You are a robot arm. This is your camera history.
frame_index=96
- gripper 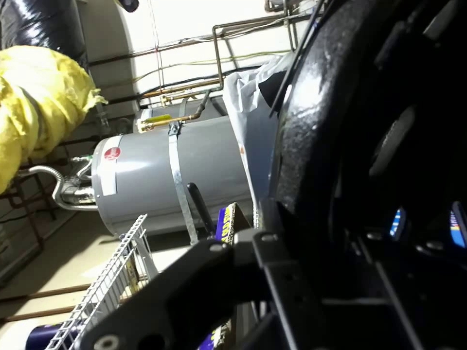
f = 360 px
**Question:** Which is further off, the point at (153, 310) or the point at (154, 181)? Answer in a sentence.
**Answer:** The point at (154, 181), it's more distant.

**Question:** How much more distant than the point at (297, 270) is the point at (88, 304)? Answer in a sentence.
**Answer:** It's 79.6 cm deeper.

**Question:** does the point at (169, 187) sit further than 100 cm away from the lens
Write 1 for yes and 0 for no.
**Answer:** 1

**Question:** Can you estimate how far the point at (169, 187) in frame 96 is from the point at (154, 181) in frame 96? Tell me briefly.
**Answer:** Roughly 8.0 cm in a straight line.

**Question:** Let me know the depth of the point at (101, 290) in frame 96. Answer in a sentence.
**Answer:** I'd estimate 97.2 cm.

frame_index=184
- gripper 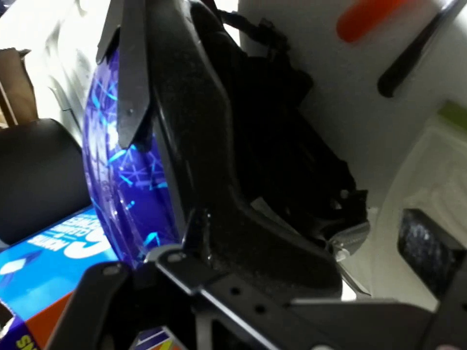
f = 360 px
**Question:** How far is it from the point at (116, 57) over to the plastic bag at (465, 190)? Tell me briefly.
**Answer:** roughly 25.6 cm

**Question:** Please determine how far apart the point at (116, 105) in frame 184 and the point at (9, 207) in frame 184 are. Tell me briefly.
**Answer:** Around 46.6 cm.

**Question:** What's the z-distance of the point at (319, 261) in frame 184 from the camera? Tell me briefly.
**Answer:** 18.0 cm from the camera.

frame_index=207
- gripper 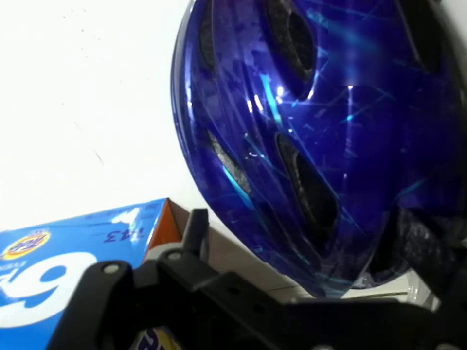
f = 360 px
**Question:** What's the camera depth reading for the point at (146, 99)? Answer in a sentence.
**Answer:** It's roughly 35.8 cm from the lens.

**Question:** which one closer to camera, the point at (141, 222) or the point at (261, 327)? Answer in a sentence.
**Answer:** The point at (261, 327) is closest.

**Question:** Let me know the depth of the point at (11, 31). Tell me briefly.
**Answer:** Depth: 33.6 cm.

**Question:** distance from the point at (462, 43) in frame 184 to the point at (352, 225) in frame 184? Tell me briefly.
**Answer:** Estimated: 14.0 cm.

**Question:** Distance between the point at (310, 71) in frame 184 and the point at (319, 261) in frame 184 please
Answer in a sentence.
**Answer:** I get 18.7 cm.

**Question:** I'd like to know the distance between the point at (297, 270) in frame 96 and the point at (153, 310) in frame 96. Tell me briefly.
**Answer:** Best guess: 4.0 cm.

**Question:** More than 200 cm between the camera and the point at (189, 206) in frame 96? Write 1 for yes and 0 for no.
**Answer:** 0

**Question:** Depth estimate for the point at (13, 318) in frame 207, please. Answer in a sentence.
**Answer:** The camera is 27.6 cm from the point at (13, 318) in frame 207.

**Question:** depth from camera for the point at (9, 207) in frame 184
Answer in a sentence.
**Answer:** The point at (9, 207) in frame 184 sits about 54.2 cm away.

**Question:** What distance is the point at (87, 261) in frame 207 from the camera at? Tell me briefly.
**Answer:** 32.7 cm, roughly.

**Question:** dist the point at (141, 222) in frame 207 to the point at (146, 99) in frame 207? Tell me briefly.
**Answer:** Roughly 12.6 cm in a straight line.

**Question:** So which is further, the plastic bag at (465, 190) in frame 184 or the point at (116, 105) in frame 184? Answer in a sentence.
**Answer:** It's the plastic bag at (465, 190) in frame 184.

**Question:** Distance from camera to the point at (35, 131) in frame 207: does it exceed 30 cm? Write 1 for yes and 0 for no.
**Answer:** 1

